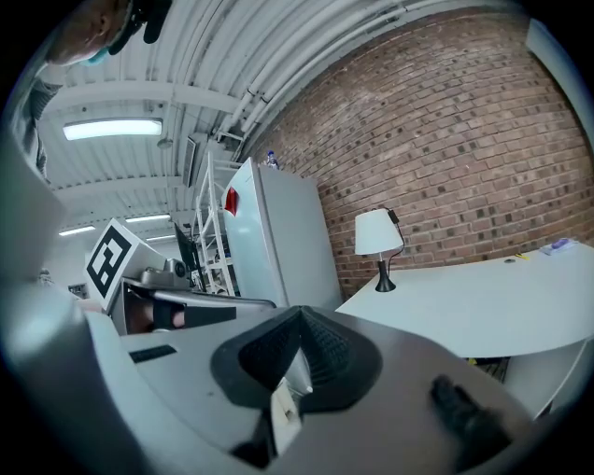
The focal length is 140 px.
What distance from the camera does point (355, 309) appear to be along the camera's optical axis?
51.0 cm

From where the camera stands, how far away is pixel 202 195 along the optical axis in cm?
148.4

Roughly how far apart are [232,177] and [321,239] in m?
1.128

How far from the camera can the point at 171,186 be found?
7.865 feet

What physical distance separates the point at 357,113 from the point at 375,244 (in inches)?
38.50

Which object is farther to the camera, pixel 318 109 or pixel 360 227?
pixel 318 109

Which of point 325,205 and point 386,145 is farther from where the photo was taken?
point 325,205

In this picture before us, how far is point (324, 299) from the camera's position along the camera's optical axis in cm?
87.9

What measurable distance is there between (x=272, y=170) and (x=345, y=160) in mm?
548

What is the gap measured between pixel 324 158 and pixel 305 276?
3.029 ft

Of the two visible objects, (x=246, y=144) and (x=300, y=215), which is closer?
(x=300, y=215)

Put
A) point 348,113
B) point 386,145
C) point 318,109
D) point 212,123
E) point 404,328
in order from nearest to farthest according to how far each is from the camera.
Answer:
point 404,328, point 386,145, point 348,113, point 318,109, point 212,123

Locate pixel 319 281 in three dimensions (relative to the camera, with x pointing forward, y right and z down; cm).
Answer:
(88.0, 14.6, 28.2)

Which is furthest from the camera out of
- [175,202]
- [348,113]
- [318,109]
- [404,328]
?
[175,202]

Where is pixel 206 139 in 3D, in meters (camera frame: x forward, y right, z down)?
(1.585, -1.294, -1.398)

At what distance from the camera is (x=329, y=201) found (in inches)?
42.42

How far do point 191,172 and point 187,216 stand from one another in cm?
259.0

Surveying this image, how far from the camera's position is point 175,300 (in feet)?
0.292

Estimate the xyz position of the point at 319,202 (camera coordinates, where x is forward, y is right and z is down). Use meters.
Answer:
(1.057, 0.175, -0.265)

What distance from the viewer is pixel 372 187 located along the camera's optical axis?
829mm

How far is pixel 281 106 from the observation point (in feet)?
4.230

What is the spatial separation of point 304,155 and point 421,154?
92.4 cm

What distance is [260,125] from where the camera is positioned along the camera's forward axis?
1.599 metres
